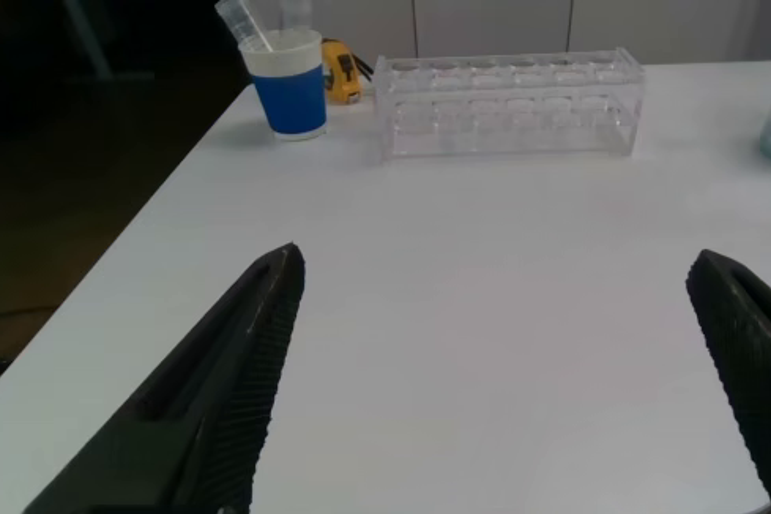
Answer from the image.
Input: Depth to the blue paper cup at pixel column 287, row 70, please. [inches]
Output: Approx. 18.7 inches.
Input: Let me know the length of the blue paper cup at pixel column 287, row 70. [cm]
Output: Approx. 10.0 centimetres.
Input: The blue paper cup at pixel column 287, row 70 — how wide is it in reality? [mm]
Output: Approx. 62 millimetres.
